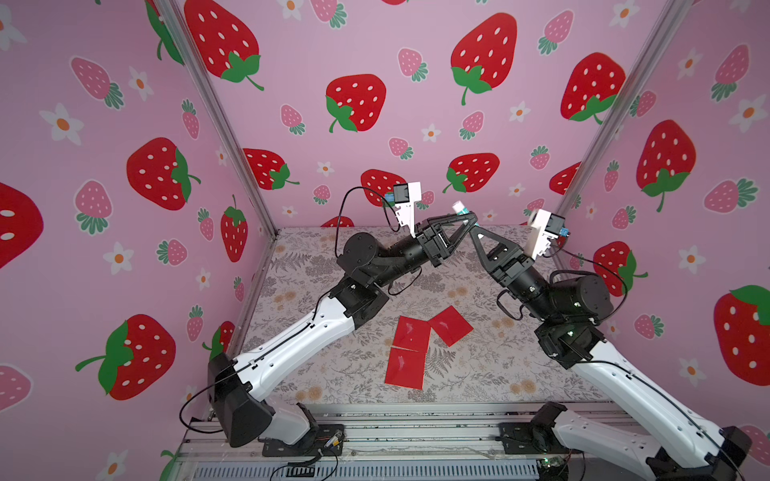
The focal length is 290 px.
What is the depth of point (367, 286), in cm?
47.5
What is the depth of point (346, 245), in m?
0.457
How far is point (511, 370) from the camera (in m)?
0.872
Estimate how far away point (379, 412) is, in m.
0.818
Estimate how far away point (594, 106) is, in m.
0.890
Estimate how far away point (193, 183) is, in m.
0.796
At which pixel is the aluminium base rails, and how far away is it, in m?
(389, 442), 0.764 m
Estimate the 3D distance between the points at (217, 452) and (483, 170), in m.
1.162
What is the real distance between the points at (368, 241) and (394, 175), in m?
0.694
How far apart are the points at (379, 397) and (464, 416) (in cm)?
24.2
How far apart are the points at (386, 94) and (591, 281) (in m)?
0.752
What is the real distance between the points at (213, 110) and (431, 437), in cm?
110.0
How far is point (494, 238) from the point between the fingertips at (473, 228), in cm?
4.0
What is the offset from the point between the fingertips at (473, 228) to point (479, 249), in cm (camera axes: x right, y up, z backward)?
0.8, -3.8, 1.2
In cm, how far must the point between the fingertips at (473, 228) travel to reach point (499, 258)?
6.8
